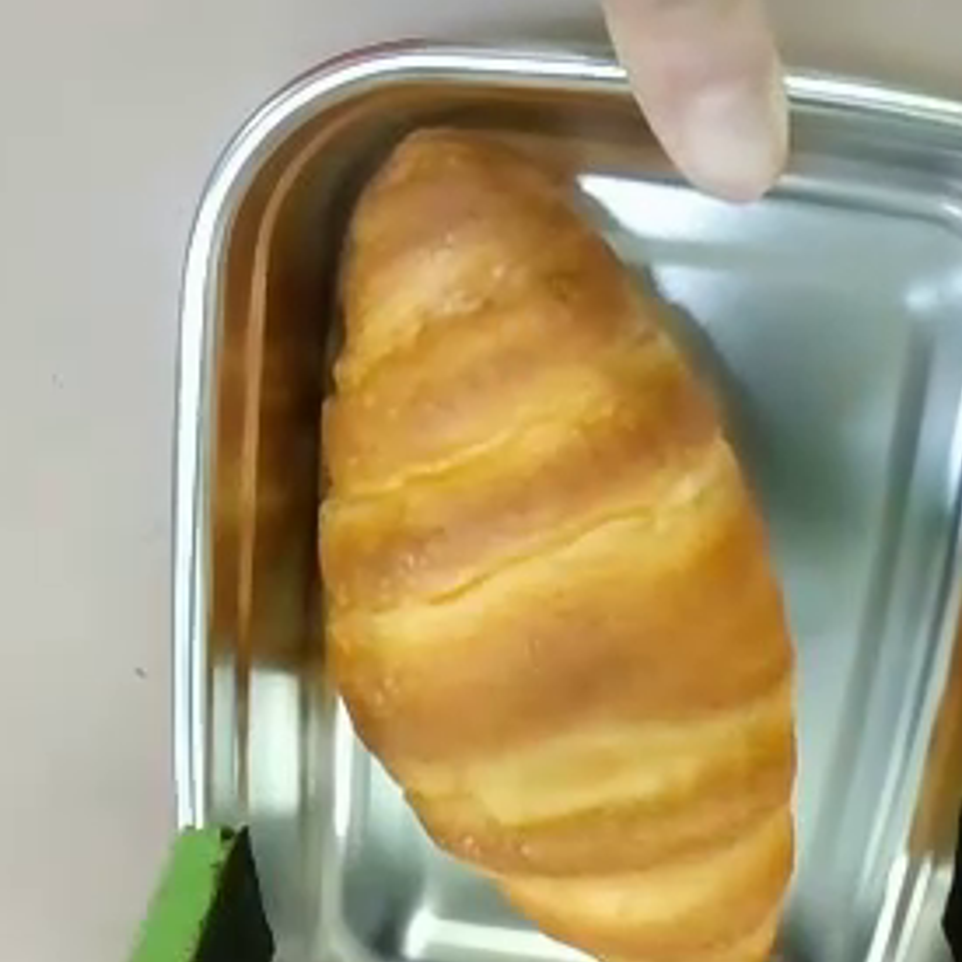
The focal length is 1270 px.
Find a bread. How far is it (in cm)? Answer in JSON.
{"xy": [554, 596], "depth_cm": 16.4}
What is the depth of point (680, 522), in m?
0.166
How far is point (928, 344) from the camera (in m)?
0.199
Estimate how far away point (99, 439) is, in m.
0.211
